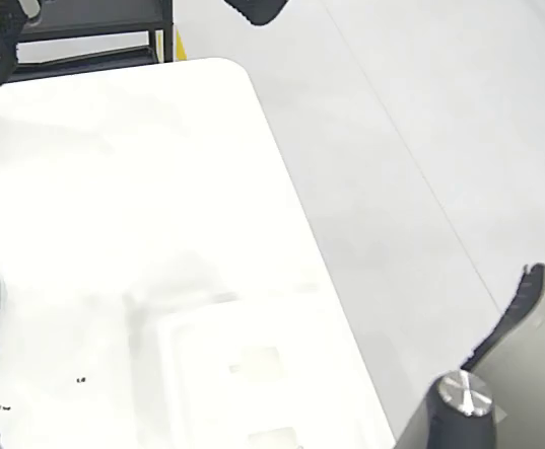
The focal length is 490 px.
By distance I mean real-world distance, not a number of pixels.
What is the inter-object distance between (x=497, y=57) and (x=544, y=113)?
0.285m

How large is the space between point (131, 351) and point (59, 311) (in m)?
0.096

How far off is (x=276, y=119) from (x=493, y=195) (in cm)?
69.3

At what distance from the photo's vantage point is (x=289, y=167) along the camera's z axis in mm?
1453

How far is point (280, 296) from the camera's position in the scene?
21.33 inches

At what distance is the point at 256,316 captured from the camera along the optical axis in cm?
52.8

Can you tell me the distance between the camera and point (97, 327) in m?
0.524

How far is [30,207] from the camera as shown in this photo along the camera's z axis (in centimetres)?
58.8

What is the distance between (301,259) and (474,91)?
4.615 feet

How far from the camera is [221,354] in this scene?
0.500m

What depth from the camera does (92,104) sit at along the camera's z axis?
0.686 m

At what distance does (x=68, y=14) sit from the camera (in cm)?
105.5

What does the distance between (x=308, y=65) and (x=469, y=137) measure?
57.8cm

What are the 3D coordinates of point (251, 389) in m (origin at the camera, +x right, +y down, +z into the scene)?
(-0.024, 0.168, 0.488)

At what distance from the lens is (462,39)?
1895mm

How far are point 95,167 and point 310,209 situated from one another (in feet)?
2.704

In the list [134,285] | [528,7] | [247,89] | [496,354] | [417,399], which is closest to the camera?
[496,354]

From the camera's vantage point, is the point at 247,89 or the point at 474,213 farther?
the point at 474,213

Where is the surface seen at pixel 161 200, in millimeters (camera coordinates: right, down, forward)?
(-146, -32, 622)

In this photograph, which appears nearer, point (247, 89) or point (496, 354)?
point (496, 354)

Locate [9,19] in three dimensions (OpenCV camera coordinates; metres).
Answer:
(-0.113, -0.088, 0.199)

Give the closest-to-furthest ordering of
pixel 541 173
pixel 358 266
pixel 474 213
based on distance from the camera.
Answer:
1. pixel 358 266
2. pixel 474 213
3. pixel 541 173
